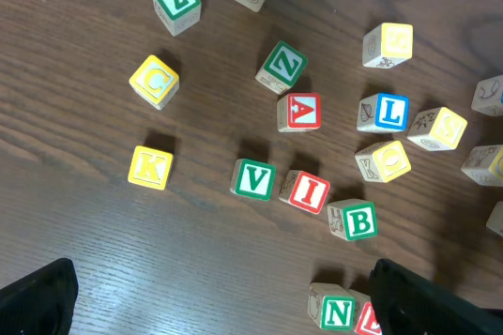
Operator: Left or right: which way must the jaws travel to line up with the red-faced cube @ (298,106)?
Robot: right
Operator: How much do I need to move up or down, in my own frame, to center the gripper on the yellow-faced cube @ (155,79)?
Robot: up by 3.0 centimetres
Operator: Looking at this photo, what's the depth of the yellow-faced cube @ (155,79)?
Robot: 24.3 centimetres
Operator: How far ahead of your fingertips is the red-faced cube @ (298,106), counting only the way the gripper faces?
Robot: 18.3 centimetres
